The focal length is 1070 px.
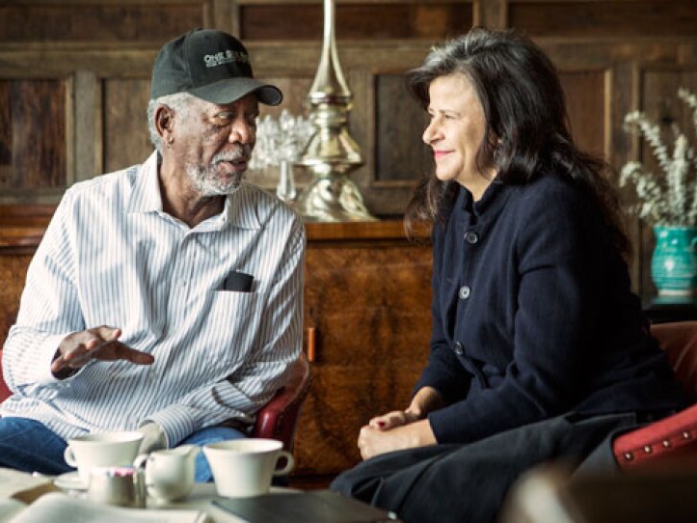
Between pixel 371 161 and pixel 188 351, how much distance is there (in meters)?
2.60

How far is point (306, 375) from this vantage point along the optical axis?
220 centimetres

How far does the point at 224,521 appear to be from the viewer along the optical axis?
136cm

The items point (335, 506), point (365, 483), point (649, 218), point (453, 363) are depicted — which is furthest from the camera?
point (649, 218)

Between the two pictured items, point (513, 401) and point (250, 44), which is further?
point (250, 44)

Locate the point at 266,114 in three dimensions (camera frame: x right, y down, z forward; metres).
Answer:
(-0.35, -0.63, 4.60)

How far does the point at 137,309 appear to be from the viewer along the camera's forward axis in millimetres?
2151

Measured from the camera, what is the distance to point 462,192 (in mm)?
2093

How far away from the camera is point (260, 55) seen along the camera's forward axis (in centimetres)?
458

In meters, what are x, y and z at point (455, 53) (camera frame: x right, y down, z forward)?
(0.20, -0.39, 1.99)

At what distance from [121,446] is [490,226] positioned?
2.61 feet

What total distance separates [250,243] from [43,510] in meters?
1.04

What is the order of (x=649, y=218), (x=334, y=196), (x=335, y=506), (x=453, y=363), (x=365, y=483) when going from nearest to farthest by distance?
(x=335, y=506) → (x=365, y=483) → (x=453, y=363) → (x=334, y=196) → (x=649, y=218)

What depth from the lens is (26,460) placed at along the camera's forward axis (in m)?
1.99

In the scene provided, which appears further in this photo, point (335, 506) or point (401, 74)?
point (401, 74)

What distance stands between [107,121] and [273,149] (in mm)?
960

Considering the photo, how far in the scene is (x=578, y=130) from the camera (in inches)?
184

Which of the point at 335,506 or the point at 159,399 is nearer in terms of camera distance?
the point at 335,506

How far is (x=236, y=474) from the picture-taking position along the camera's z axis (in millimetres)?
1448

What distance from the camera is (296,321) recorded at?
7.41ft

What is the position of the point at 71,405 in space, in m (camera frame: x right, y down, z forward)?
(-0.55, 0.28, 2.12)

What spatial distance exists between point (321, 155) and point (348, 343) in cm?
74

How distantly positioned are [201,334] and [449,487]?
2.28ft
